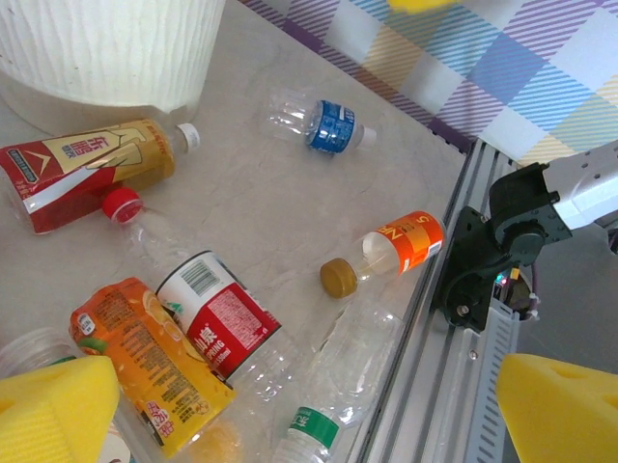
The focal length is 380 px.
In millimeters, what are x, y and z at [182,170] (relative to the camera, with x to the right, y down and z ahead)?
(-138, -72, 433)

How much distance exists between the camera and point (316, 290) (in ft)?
1.34

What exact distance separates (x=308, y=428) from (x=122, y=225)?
23.3 centimetres

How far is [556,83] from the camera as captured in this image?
610mm

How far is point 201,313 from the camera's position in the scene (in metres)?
0.29

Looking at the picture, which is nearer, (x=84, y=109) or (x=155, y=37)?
(x=155, y=37)

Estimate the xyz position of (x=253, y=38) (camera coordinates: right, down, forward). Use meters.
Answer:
(-0.084, -0.328, 0.634)

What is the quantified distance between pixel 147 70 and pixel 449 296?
0.41 metres

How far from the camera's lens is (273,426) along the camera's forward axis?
1.049 feet

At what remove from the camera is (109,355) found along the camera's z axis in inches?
10.27

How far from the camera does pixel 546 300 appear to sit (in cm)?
53.1

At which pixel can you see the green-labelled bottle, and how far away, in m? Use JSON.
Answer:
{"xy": [309, 428], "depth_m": 0.287}

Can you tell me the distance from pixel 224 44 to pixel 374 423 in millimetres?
566

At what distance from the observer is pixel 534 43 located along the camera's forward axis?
0.59m

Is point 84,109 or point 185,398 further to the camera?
point 84,109

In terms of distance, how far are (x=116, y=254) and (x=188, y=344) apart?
0.13m

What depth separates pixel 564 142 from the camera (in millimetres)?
660

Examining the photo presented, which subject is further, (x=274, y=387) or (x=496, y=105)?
(x=496, y=105)
